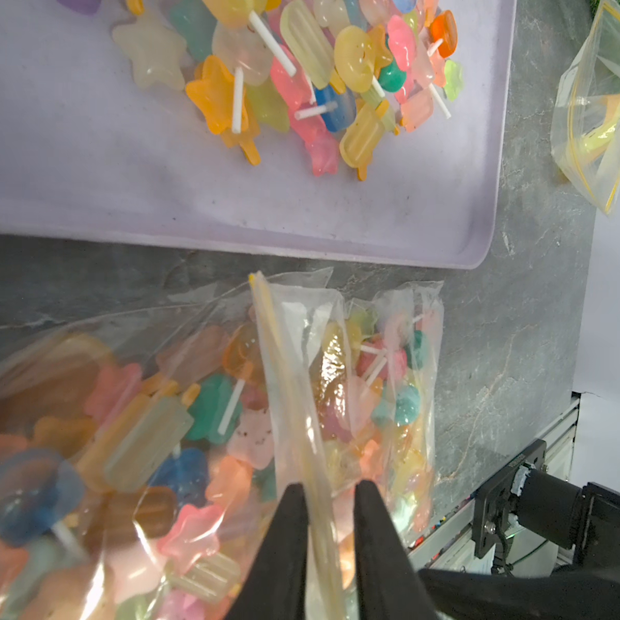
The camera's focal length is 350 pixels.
To aim the arm at the ziploc bag at column 610, row 106, jog it 268 millimeters right and 97 millimeters up.
Moving straight along its axis, the tool tip reaches the level of the ziploc bag at column 610, row 106 after 304 millimeters.
